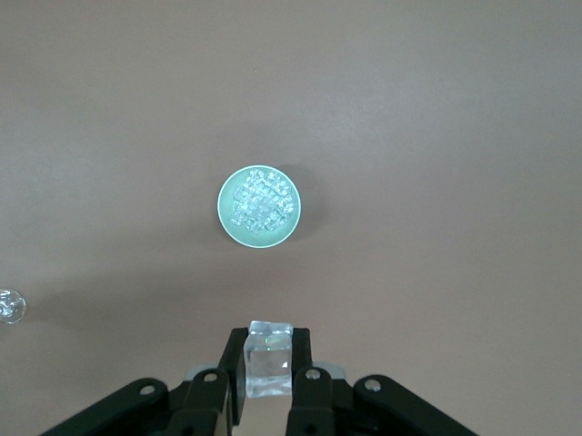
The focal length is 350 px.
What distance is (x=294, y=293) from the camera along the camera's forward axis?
0.641 m

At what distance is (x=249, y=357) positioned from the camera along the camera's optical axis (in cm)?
14.6

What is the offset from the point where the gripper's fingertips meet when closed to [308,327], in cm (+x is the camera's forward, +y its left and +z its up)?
(48.7, -4.0, -14.0)

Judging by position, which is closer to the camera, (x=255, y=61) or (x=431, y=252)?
(x=255, y=61)

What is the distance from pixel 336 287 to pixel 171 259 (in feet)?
1.001

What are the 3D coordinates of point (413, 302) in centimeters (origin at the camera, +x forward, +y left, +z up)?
(63.5, -21.7, -15.0)

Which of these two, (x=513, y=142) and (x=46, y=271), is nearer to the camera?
(x=513, y=142)

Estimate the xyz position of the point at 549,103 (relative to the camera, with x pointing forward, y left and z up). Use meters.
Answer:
(0.572, -0.421, 0.191)

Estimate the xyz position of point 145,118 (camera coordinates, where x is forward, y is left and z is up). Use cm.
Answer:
(60.3, 25.5, 17.4)

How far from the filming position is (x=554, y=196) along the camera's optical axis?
0.595 metres

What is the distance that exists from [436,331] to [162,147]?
591 mm

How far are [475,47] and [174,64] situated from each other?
494mm

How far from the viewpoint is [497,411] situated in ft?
2.179

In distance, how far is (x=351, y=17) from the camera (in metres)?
0.564

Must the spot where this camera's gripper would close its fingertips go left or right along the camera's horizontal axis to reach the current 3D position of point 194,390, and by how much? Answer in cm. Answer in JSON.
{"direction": "left", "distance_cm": 2.0}

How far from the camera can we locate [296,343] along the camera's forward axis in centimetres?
13.9

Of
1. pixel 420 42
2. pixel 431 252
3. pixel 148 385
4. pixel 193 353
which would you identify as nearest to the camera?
pixel 148 385

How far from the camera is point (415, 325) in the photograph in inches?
25.29

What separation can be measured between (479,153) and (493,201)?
0.085 metres

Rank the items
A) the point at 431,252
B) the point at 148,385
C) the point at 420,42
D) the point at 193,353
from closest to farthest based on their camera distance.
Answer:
the point at 148,385, the point at 420,42, the point at 431,252, the point at 193,353

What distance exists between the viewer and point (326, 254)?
2.058 feet

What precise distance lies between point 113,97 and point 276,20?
30.6 cm

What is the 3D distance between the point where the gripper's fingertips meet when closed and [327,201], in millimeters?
463

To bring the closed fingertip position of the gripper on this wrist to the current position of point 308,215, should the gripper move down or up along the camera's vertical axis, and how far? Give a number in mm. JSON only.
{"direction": "up", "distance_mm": 66}

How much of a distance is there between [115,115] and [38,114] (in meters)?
0.139

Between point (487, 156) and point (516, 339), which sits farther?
point (516, 339)

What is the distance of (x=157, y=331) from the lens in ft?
2.183
